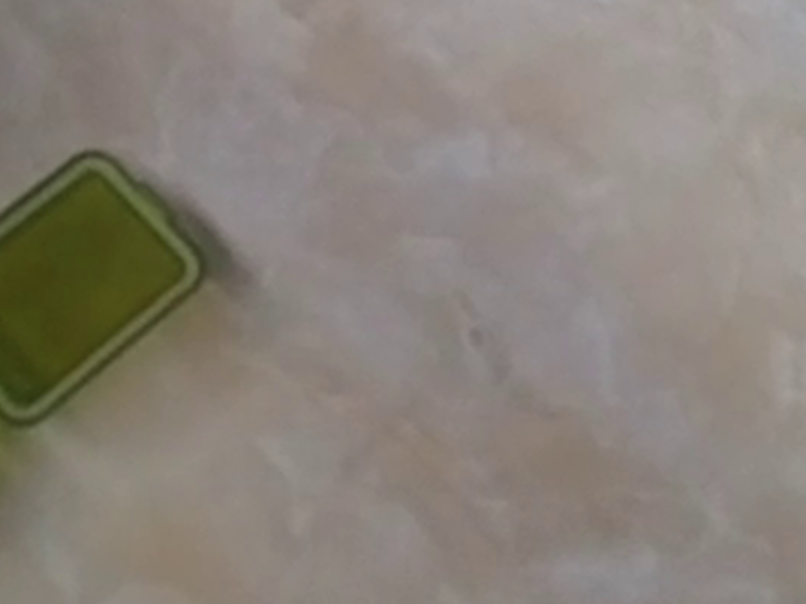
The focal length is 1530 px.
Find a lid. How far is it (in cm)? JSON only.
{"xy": [85, 262], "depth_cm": 24.2}
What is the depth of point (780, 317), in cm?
30.2
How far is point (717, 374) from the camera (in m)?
0.290
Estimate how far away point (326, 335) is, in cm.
26.7
